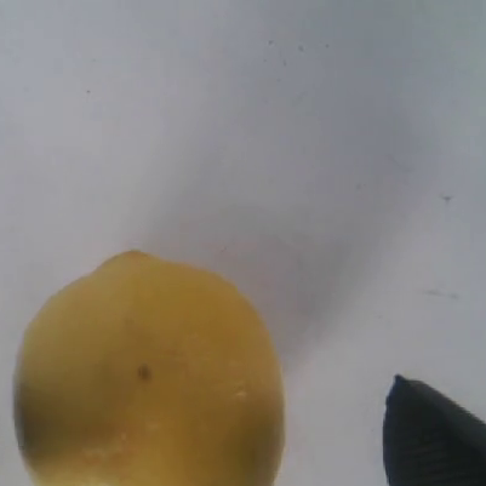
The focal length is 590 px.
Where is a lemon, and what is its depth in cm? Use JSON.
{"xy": [150, 400], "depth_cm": 10.4}
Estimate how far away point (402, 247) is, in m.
0.160
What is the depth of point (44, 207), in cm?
15.9
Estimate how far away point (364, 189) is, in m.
0.162
